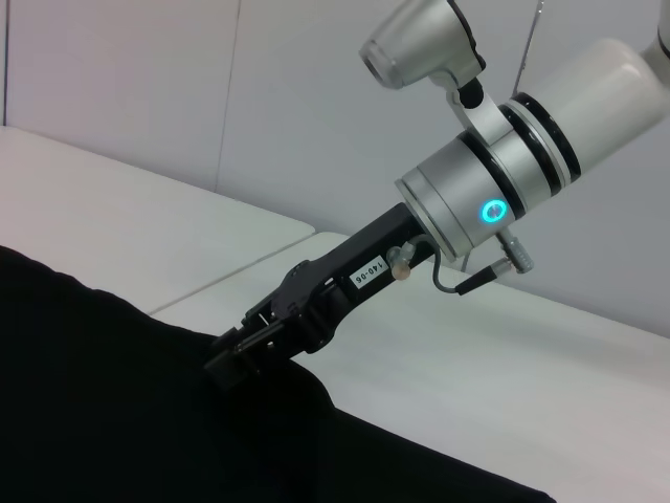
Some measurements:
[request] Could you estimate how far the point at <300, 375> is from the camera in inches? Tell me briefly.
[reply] Looks like 19.2 in.
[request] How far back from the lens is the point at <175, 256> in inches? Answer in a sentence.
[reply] The depth is 27.1 in.
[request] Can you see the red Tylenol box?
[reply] no
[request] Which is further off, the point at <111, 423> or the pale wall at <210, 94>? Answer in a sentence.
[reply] I think the pale wall at <210, 94>.
